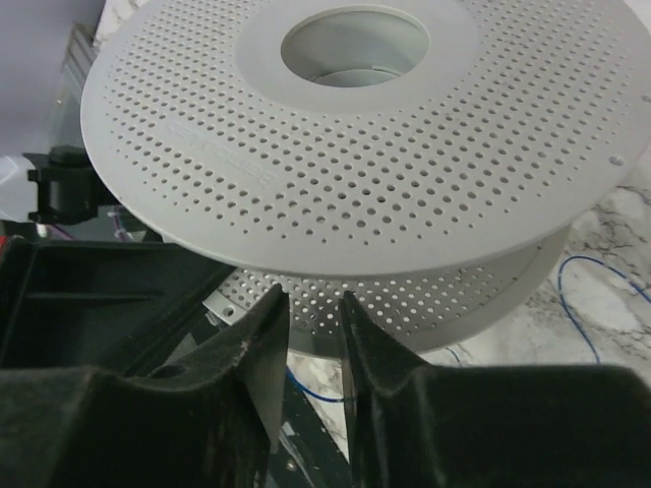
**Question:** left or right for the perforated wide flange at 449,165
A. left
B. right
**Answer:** B. right

